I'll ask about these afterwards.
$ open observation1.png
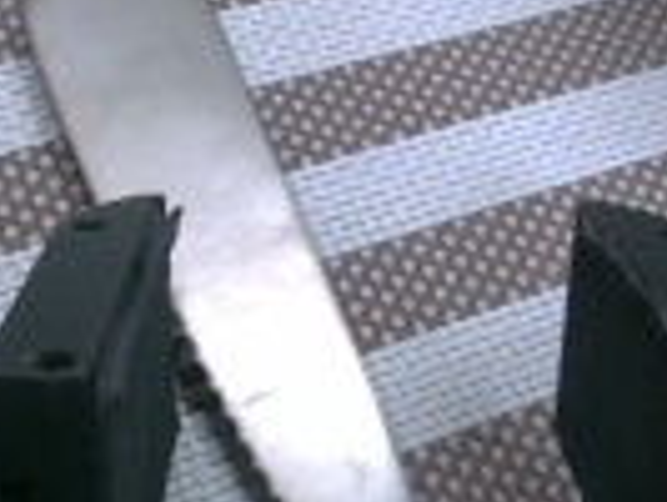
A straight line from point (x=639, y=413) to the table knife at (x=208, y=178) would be 5.5 cm long.
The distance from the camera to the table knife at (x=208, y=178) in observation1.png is 11.9 cm.
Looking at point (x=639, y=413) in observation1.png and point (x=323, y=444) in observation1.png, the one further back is point (x=323, y=444) in observation1.png.
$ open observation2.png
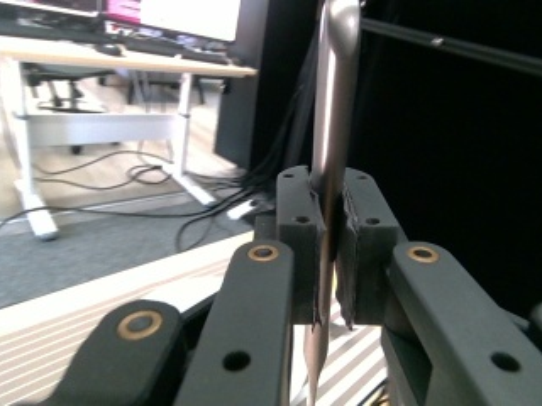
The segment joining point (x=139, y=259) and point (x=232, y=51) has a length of 115.4 cm.
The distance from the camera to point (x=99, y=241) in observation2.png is 163.4 cm.
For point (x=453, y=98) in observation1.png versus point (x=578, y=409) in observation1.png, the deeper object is point (x=453, y=98) in observation1.png.
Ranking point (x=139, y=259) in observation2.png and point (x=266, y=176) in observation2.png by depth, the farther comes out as point (x=266, y=176) in observation2.png.
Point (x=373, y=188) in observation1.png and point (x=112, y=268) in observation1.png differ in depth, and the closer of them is point (x=112, y=268) in observation1.png.
